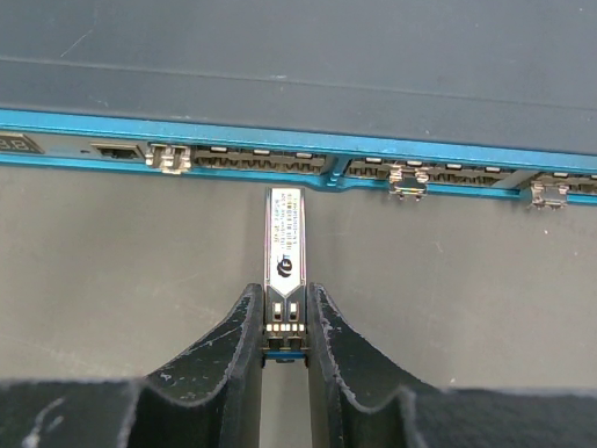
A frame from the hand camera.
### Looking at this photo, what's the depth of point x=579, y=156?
About 14 cm from the camera.

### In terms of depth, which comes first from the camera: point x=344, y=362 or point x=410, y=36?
Closer: point x=344, y=362

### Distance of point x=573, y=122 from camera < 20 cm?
Yes.

